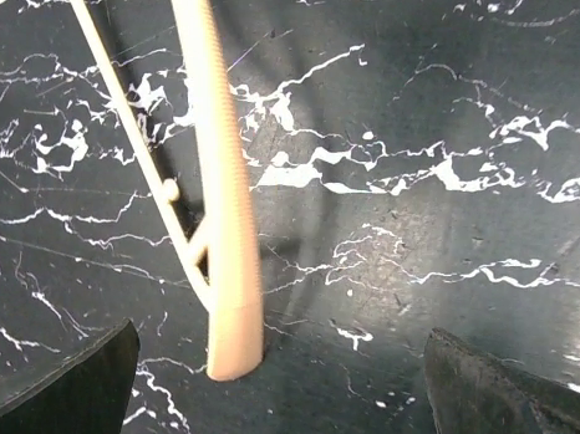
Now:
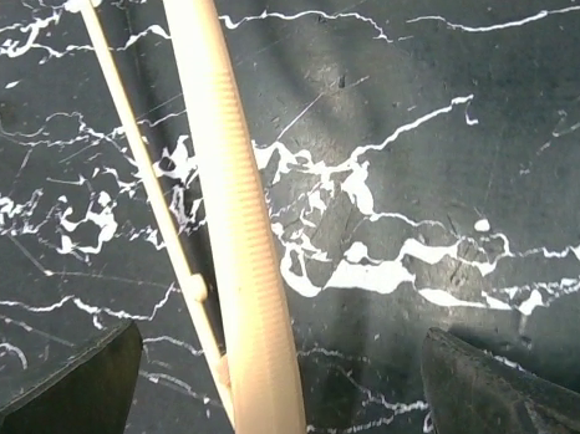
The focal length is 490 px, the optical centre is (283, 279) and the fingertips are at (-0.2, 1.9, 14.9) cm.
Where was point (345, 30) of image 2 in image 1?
out of view
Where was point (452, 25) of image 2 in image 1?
out of view
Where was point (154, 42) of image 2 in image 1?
out of view
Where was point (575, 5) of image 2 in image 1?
out of view
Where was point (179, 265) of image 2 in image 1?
[151, 175]
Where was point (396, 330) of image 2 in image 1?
[308, 213]
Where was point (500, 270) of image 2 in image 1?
[379, 166]
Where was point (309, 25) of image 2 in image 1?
out of view
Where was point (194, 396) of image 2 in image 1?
[152, 278]
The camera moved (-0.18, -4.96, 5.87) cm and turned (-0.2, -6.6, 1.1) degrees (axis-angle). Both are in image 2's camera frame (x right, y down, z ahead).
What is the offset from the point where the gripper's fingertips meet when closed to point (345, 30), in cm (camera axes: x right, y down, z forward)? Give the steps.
Same point in image 1: out of view, so can't triangulate
Depth: about 18.3 cm
Right of the camera = (x - centre x) * depth / focal length = (345 - 283) * 18.3 / 490 = 2.3 cm
Down from the camera = (y - centre y) * depth / focal length = (30 - 279) * 18.3 / 490 = -9.3 cm
Offset = (right, down, depth) - fingertips = (2.3, -9.3, 18.3) - (-0.2, 1.9, 14.9) = (2.5, -11.2, 3.4) cm
Between the fingers? no
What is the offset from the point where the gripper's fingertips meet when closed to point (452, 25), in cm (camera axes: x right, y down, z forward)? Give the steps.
Same point in image 1: out of view, so can't triangulate
Depth: about 16.5 cm
Right of the camera: about 5.8 cm
Down from the camera: about -8.7 cm
Offset = (right, down, depth) - fingertips = (5.8, -8.7, 16.5) - (-0.2, 1.9, 14.9) = (6.0, -10.6, 1.6) cm
Between the fingers? no
